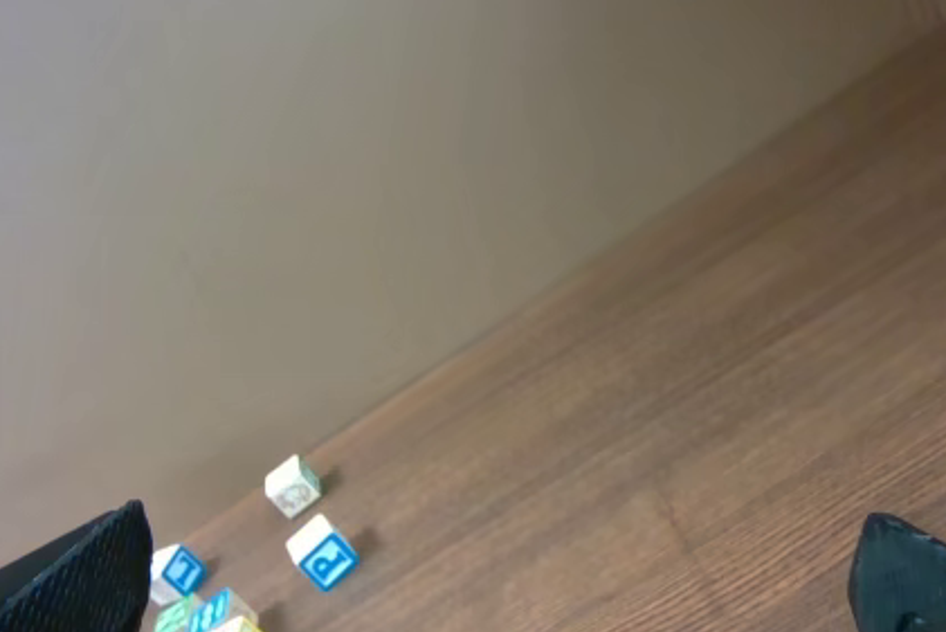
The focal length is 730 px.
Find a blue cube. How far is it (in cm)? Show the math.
Pixel: (322, 554)
Endpoints: (299, 530), (345, 576)
Span in pixels = sqrt((345 - 299)**2 + (576 - 530)**2) = 65 px
Real span ~ 4.1 cm
Distance from the camera = focal length * real span / span in pixels = 730 * 4.1 / 65 = 46.0 cm
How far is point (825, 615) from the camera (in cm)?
26.6
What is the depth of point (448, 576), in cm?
40.2
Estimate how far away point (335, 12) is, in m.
0.553
